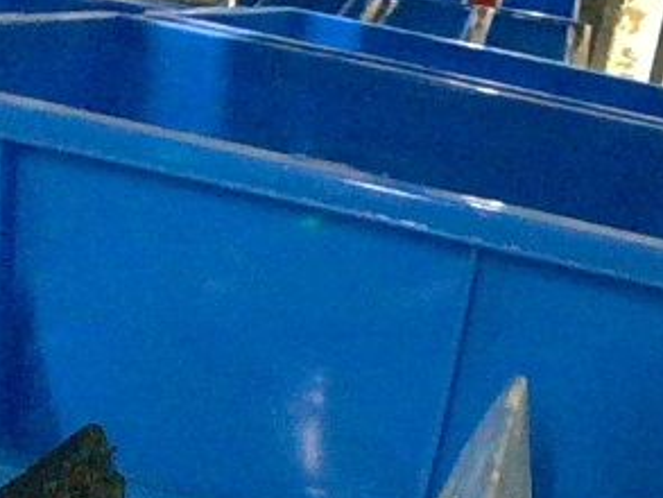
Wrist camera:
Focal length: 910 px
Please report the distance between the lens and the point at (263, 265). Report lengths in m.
About 0.351 m from the camera.

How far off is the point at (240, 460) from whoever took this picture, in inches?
It's roughly 15.1 in from the lens.

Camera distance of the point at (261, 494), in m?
Its depth is about 0.386 m.

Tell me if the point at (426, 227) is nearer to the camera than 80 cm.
Yes.

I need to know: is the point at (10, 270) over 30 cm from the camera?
Yes.

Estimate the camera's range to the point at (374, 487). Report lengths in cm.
Close to 37.0 cm.

